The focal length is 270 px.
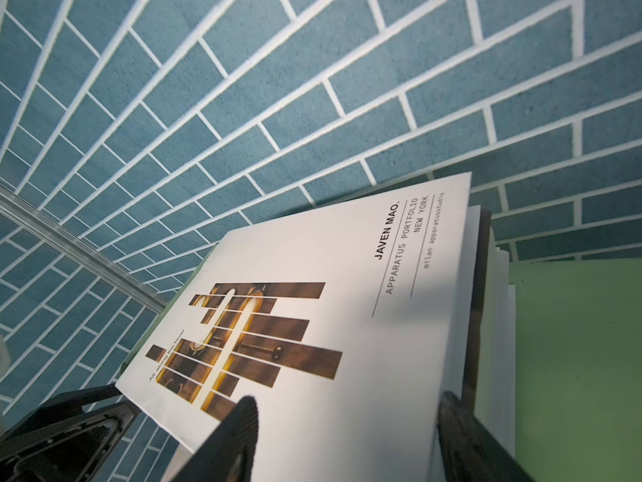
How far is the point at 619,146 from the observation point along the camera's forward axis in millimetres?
219

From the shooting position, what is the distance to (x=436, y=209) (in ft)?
0.512

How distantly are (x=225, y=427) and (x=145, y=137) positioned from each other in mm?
410

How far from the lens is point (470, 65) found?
0.222 metres

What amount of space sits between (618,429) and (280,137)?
0.347 metres

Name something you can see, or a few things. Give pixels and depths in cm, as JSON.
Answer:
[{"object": "top book", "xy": [326, 271], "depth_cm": 18.0}, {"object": "light green shelf", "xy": [618, 355], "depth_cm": 14.9}]

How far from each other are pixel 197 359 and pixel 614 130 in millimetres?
380

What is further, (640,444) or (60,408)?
(60,408)

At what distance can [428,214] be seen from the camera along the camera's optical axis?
0.516 ft

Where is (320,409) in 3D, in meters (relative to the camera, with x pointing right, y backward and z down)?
(0.000, -0.115, 0.068)

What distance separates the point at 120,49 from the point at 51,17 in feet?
0.222

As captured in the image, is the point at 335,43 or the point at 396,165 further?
the point at 396,165

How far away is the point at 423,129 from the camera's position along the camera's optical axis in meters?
0.265

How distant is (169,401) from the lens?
199 millimetres

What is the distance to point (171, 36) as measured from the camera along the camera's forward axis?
0.924 ft

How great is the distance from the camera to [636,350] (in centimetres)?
14.5

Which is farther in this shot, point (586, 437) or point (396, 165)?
point (396, 165)

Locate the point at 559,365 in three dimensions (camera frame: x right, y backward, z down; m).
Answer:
(0.156, -0.161, 0.076)
